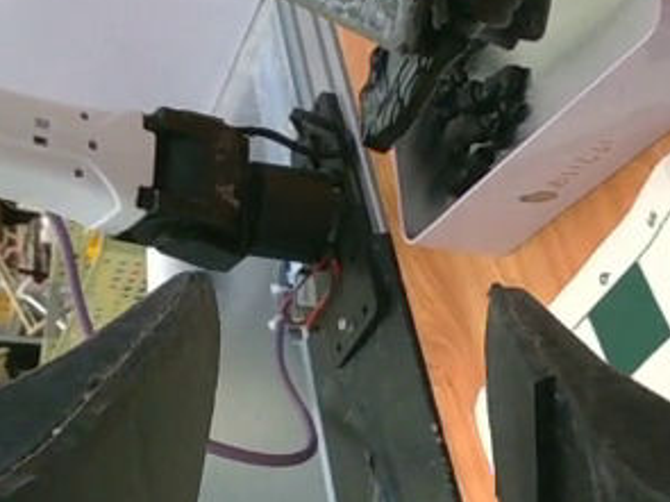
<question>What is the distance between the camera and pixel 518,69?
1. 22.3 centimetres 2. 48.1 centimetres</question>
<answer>2</answer>
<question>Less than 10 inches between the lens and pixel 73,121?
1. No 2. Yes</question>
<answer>1</answer>
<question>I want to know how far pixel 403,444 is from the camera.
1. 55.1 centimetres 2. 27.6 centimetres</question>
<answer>1</answer>
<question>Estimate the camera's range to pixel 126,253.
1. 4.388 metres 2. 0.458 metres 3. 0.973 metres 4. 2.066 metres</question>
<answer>3</answer>
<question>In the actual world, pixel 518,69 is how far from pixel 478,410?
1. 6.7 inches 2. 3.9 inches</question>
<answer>1</answer>
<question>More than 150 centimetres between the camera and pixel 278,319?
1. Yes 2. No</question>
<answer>2</answer>
